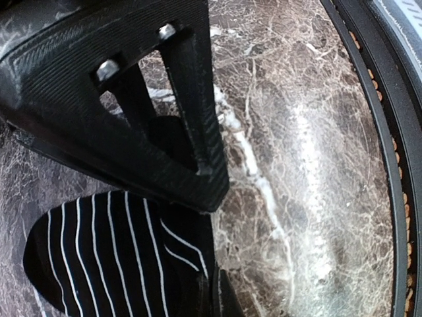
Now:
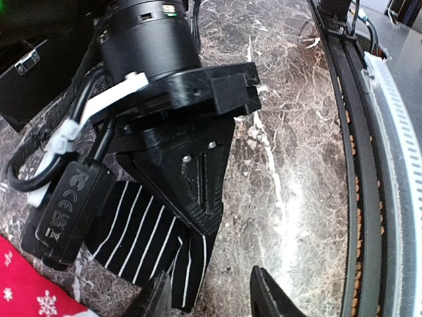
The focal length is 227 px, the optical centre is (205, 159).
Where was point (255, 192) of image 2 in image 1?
[233, 223]
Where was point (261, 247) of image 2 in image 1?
[259, 308]
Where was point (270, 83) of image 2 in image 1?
[221, 21]
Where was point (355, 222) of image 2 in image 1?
[403, 220]
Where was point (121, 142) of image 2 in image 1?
moved
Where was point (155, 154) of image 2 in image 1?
moved
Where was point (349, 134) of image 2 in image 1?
[365, 68]
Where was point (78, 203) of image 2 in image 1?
moved
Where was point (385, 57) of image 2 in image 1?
out of view
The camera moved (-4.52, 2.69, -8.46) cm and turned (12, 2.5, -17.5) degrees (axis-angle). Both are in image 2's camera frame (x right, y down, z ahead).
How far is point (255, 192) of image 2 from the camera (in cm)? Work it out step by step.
In image 1: (233, 223)
Lens distortion: small
With the camera's turn undone = (233, 223) rotated by (-12, -2.5, 17.5) degrees = (195, 282)
Disparity in y = 282 - 192 = 90 px
Pixels from centre = 282 - 159 = 123 px
Depth = (focal length × move down - pixels from centre × move ahead) / disparity = (227 × 2.69 - 123 × (-8.46)) / 90 = (610.63 - (-1040.58)) / 90 = 1651.21 / 90 = 18.3 cm
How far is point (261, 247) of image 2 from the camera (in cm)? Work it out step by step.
In image 1: (259, 308)
Lens distortion: too large to triangulate
Estimated depth ≈ 16.0 cm
